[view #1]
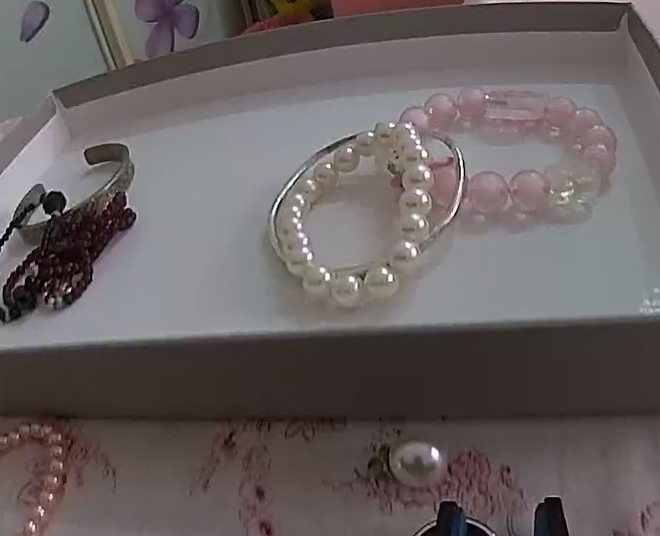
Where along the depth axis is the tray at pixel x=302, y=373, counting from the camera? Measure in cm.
about 13.6 cm
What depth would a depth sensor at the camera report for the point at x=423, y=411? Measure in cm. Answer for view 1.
about 14.0 cm
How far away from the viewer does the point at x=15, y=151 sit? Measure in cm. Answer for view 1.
about 31.7 cm
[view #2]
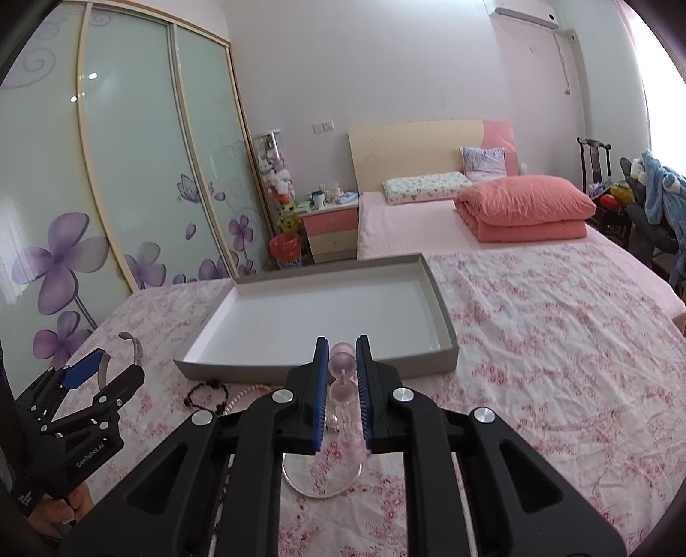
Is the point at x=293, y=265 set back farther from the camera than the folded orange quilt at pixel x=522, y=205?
yes
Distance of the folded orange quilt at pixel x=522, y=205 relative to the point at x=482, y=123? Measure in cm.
about 134.9 cm
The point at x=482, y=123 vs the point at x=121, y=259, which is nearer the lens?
the point at x=121, y=259
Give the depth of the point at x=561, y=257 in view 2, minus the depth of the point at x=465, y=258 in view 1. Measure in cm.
17.3 cm
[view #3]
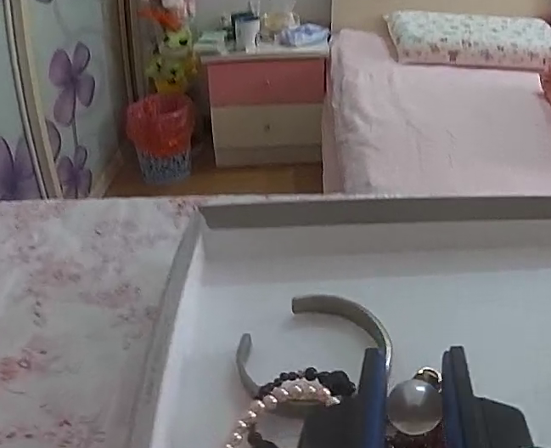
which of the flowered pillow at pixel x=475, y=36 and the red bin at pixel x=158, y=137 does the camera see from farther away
the red bin
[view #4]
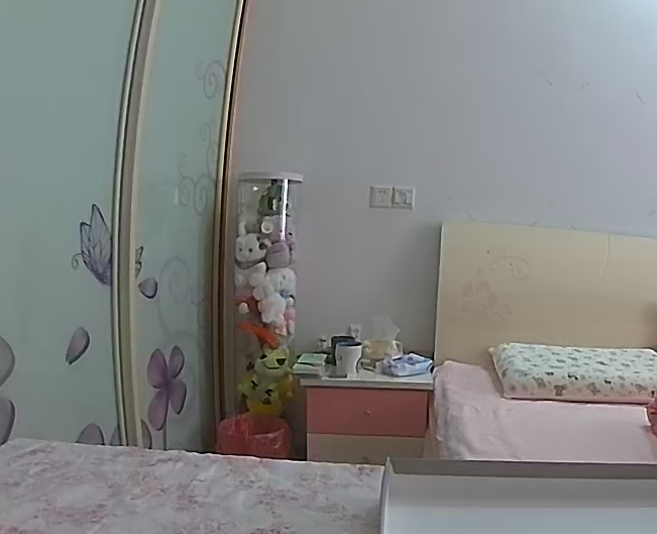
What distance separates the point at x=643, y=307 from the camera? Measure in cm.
about 224.2 cm
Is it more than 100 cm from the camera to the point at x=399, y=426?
yes
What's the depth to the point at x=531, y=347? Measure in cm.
about 220.9 cm
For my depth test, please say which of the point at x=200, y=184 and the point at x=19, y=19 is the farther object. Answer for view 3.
the point at x=200, y=184
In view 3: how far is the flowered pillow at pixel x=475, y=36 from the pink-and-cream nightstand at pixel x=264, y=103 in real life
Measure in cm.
about 79.3 cm
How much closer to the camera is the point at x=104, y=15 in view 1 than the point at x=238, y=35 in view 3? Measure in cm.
39.7 cm
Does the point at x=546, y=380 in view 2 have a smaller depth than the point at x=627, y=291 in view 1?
no
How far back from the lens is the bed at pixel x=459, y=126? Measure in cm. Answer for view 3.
about 119.4 cm
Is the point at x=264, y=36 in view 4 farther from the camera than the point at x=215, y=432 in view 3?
yes
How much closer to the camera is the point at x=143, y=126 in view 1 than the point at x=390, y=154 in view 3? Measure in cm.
76.2 cm
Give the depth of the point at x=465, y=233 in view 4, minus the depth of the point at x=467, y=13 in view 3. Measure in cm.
45.5 cm
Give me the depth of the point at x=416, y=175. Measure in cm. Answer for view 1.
about 18.4 cm
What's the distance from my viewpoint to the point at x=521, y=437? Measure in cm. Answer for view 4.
about 154.4 cm
